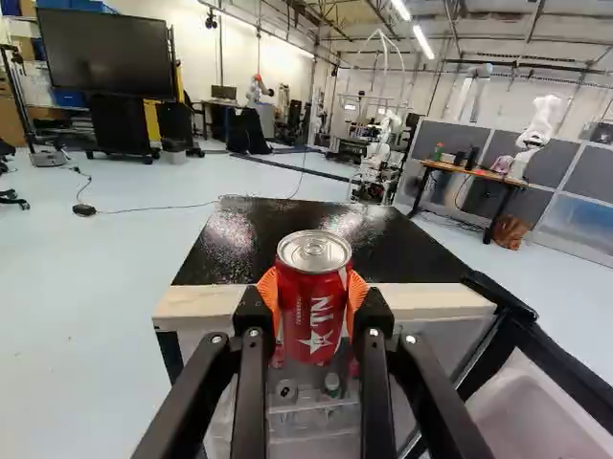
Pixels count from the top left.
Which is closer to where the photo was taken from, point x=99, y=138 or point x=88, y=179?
point x=88, y=179
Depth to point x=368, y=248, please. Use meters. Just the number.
0.43
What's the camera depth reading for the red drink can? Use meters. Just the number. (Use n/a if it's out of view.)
0.19
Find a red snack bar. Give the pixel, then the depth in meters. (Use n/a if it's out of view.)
n/a
